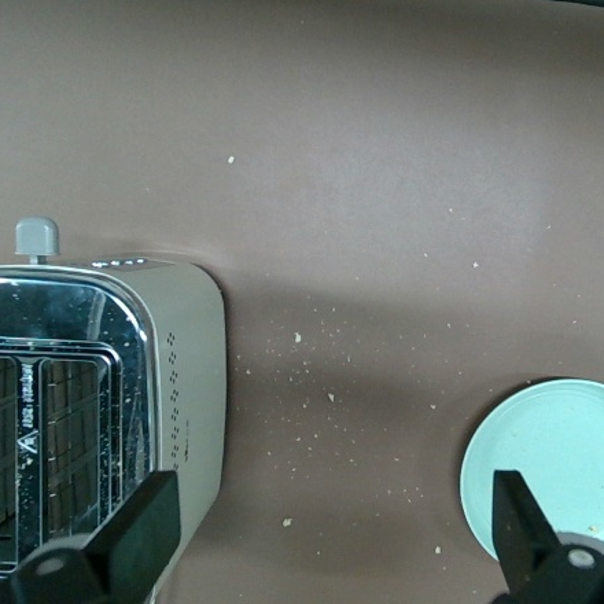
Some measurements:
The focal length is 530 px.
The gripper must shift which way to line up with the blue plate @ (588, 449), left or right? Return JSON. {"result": "right"}
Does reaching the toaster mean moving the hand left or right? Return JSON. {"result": "left"}
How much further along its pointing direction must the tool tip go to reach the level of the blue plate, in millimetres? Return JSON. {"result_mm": 337}
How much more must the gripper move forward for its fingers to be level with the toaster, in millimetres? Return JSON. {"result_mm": 203}
